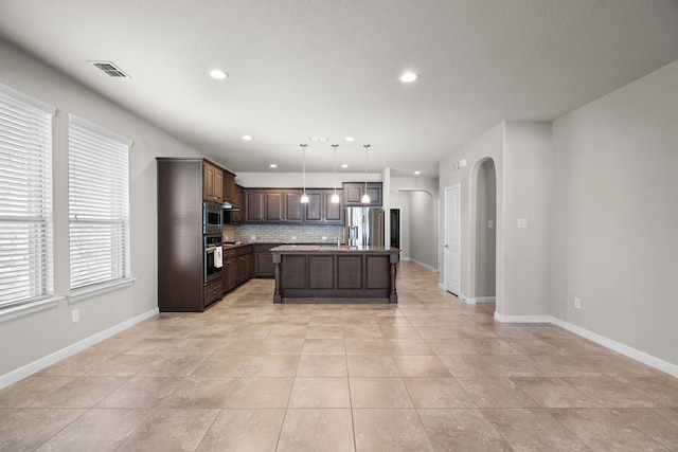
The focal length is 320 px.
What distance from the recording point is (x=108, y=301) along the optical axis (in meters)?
3.72

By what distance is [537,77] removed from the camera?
3.05 meters

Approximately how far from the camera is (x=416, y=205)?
11.4 m

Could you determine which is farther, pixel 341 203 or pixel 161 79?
pixel 341 203

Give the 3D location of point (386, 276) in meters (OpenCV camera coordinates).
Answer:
(0.82, 0.88, 5.52)

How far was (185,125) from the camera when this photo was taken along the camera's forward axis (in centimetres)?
457

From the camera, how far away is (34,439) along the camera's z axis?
6.31 feet

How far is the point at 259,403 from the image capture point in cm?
231

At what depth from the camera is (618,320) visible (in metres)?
3.34

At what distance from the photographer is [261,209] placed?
8.14 meters

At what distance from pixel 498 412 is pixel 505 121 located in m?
3.62

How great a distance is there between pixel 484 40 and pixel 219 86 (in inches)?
97.9

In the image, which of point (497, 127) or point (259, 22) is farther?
point (497, 127)

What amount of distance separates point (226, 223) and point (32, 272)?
469 centimetres

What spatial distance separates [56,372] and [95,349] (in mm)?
512

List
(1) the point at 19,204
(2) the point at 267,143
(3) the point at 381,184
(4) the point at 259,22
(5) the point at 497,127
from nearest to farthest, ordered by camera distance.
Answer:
1. (4) the point at 259,22
2. (1) the point at 19,204
3. (5) the point at 497,127
4. (2) the point at 267,143
5. (3) the point at 381,184

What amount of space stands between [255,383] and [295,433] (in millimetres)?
754

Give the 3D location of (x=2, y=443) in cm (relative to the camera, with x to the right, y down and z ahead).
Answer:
(-200, 129, 189)

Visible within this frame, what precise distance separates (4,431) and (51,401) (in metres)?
0.35

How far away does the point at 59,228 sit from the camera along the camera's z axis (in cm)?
305

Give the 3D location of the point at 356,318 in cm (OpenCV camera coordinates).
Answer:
(25, 132, 456)

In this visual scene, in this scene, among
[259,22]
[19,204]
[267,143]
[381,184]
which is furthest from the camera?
[381,184]
